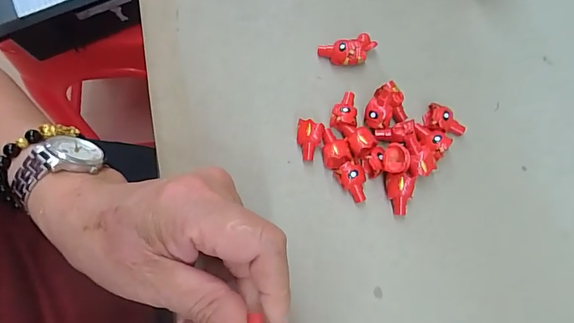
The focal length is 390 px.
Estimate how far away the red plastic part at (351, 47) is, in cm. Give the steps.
Endpoints: (319, 56), (375, 40)
Actual span ~ 3.9 cm
Span in the image = sqrt((375 - 319)**2 + (56 - 40)**2) = 58 px
Depth = focal length * actual span / span in the image = 390 * 3.9 / 58 = 26.2 cm
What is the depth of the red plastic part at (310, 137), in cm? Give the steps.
Endpoints: (311, 119), (308, 161)
Actual span ~ 2.7 cm
Span in the image = sqrt((311 - 308)**2 + (161 - 119)**2) = 42 px
Depth = focal length * actual span / span in the image = 390 * 2.7 / 42 = 25.1 cm
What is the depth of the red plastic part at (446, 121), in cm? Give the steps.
Endpoints: (423, 115), (465, 130)
Actual span ~ 2.9 cm
Span in the image = sqrt((465 - 423)**2 + (130 - 115)**2) = 45 px
Depth = focal length * actual span / span in the image = 390 * 2.9 / 45 = 25.1 cm
